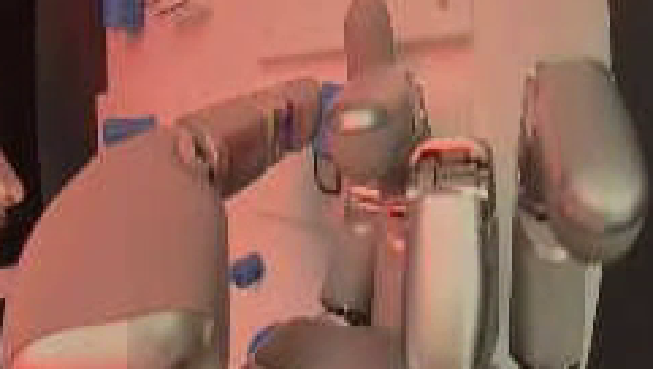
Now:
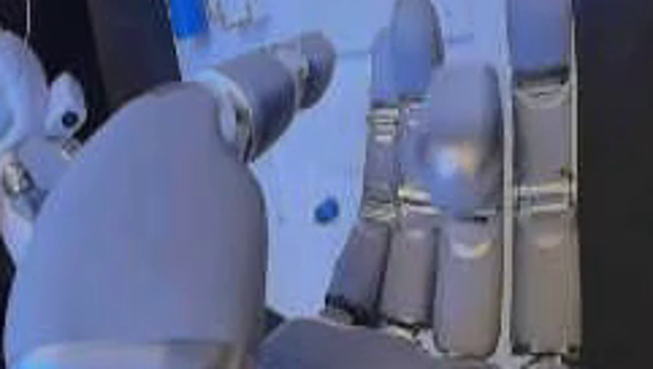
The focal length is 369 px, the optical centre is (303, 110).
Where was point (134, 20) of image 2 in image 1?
[72, 12]
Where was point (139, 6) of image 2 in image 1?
out of view
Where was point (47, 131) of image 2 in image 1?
out of view
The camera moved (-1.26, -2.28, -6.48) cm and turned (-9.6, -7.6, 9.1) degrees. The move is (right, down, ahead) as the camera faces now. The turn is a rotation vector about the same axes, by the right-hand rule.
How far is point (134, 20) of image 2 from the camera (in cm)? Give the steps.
In image 1: (72, 12)
Lens distortion: too large to triangulate
Estimated depth ≈ 49.6 cm
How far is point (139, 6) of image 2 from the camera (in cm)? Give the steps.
In image 1: out of view, so can't triangulate
Estimated depth ≈ 47.1 cm
